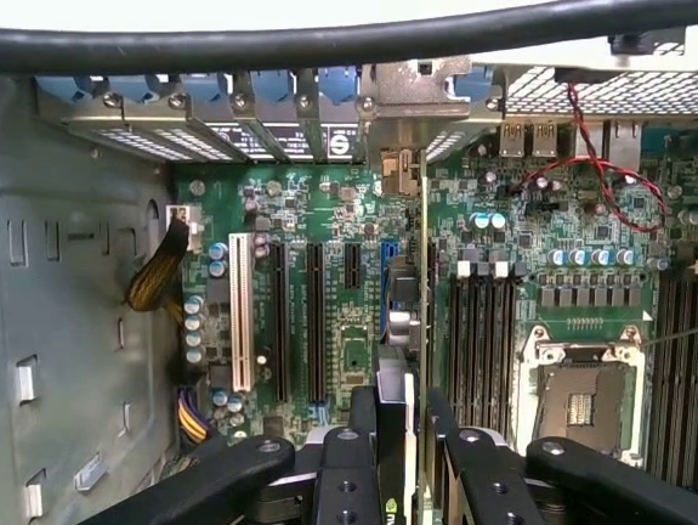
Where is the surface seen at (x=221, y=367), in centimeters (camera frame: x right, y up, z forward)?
(-7.1, -5.9, 26.6)

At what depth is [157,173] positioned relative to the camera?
0.834ft

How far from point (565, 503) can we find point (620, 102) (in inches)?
7.08

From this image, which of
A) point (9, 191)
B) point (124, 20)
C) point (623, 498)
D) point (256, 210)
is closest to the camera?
point (623, 498)

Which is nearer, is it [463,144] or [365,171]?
[463,144]

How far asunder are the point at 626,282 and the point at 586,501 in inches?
8.52

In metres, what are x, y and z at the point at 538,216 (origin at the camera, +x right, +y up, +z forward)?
(0.107, 0.026, 0.268)

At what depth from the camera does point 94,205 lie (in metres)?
0.19

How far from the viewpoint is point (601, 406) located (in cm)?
27.5

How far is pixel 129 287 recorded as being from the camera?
0.663 ft

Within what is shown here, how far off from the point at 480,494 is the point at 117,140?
0.18 meters

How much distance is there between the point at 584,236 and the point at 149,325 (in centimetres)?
24.2

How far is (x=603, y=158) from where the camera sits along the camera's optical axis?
0.24m

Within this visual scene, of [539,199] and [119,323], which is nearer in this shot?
[119,323]

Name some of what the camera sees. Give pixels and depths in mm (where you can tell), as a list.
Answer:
- gpu (420, 284)
- CPU socket (579, 406): 276 mm
- silver bracket (420, 91)

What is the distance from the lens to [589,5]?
8.5 cm

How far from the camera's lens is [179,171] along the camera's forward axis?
0.27 metres

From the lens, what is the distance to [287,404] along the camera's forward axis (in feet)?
0.90
